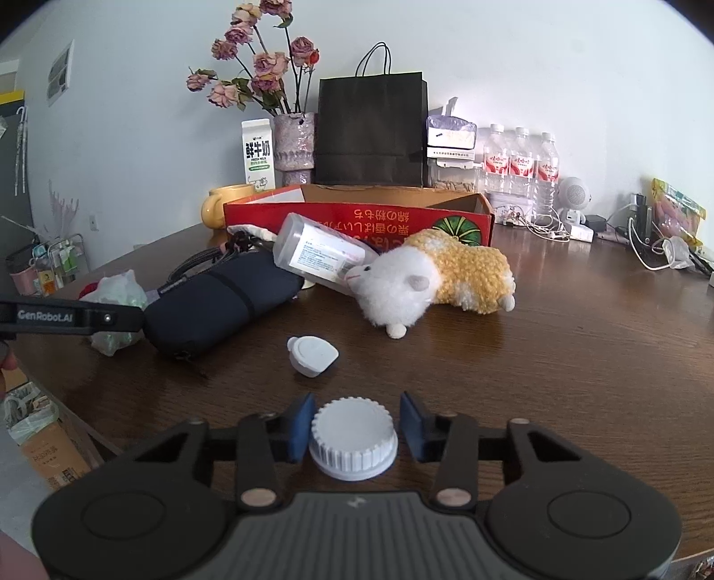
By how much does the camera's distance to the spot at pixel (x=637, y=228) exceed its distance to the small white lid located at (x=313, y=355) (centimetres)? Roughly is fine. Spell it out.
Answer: thirty-seven centimetres
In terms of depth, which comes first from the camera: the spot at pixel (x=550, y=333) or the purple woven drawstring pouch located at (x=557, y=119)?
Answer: not visible
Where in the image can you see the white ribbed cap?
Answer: (x=353, y=440)
